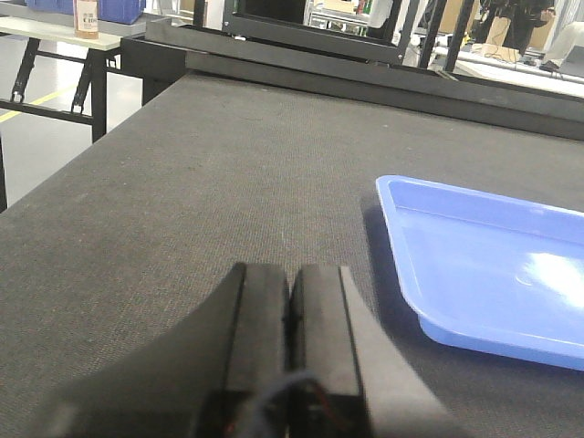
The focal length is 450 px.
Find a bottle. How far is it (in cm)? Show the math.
Location: (87, 16)
Opposite edges: (74, 20), (96, 19)
Size in pixels = sqrt((96 - 74)**2 + (20 - 19)**2) = 22 px
Real size ~ 6.2 cm
Distance from the camera = focal length * real size / size in pixels = 450 * 6.2 / 22 = 126.8 cm
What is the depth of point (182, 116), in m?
0.703
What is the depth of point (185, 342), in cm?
7.8
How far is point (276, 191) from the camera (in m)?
0.510
